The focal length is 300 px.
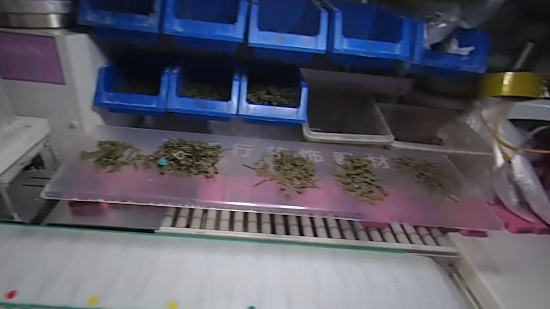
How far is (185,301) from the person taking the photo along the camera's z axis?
362mm

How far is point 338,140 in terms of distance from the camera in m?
0.535

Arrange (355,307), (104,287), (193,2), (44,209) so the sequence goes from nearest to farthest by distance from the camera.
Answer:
(104,287) < (355,307) < (44,209) < (193,2)

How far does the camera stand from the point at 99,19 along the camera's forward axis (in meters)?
0.425

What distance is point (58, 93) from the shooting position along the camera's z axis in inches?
18.61

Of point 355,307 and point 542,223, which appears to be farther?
point 542,223

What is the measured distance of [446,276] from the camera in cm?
49.1

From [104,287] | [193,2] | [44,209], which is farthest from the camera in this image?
[193,2]

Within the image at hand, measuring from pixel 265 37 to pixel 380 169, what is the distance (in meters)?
0.289

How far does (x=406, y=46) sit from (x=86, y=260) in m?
0.572

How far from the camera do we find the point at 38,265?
368mm

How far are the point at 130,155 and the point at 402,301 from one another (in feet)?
1.423

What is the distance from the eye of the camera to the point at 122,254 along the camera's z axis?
15.84 inches

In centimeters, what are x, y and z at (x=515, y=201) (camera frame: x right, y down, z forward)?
(45.5, 9.0, 61.2)

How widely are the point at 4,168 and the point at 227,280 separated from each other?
0.348m

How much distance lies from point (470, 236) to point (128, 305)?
55.8cm

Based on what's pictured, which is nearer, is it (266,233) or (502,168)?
(266,233)

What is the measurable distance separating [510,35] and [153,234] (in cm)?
109.6

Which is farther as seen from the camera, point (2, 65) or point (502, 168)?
point (502, 168)

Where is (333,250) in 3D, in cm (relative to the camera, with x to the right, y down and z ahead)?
(8.7, 14.7, 47.1)

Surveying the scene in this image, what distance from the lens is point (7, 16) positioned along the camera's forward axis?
44.8cm

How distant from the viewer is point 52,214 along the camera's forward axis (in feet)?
1.462

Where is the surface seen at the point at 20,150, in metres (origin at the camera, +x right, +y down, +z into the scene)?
(-0.380, -0.006, 0.412)
